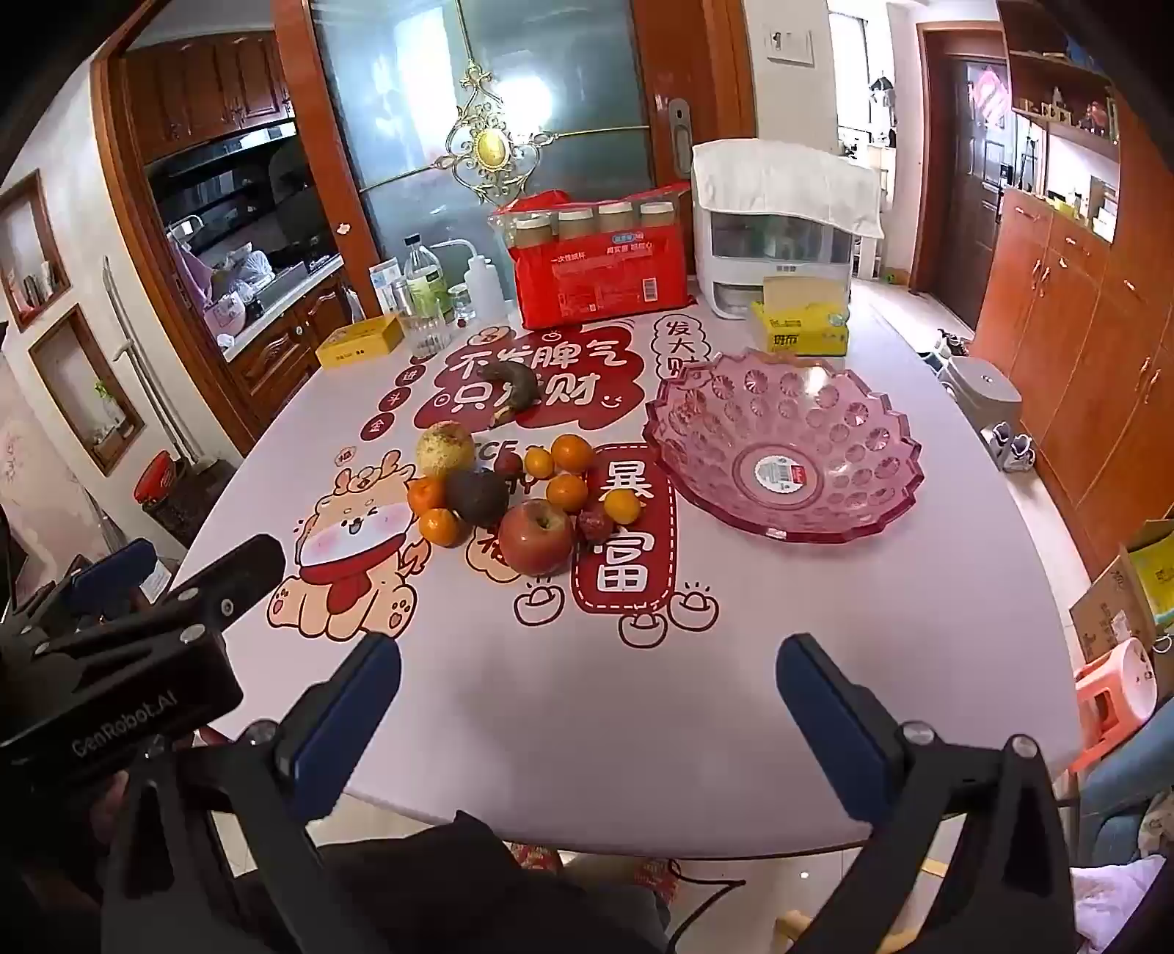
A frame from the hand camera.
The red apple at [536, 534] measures 0.066 metres across.
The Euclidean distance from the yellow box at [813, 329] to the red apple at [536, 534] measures 0.483 metres.
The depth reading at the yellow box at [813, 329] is 0.541 metres.
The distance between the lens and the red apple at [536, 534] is 0.370 metres.
